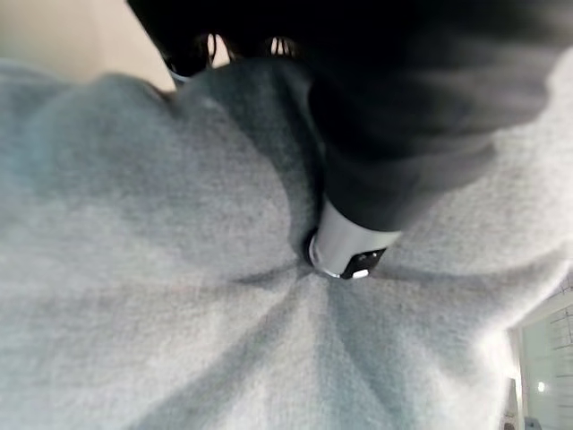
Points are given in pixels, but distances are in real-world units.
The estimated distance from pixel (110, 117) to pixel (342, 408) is 12 cm.
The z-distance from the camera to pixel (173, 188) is 8 cm.
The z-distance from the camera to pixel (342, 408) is 10 cm.
